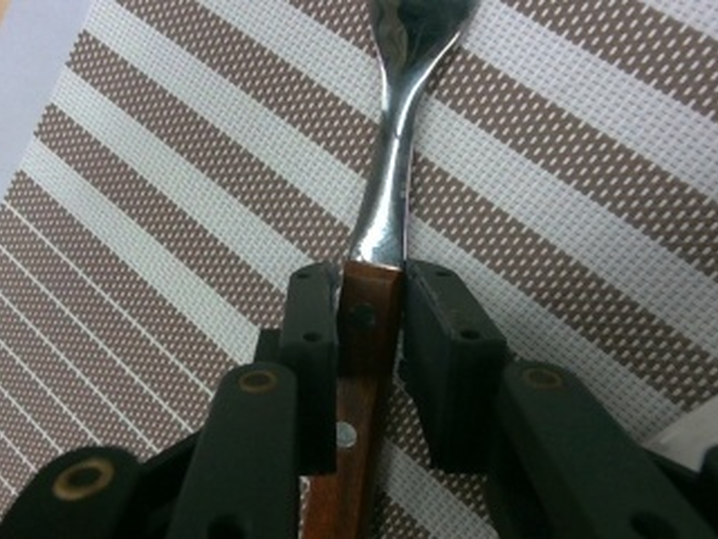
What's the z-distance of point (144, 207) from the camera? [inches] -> 5.1
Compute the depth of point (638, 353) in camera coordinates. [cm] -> 9.9
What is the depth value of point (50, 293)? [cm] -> 14.1
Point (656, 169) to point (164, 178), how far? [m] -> 0.113
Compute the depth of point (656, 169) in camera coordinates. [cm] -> 9.6
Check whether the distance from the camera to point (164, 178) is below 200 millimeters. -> Yep
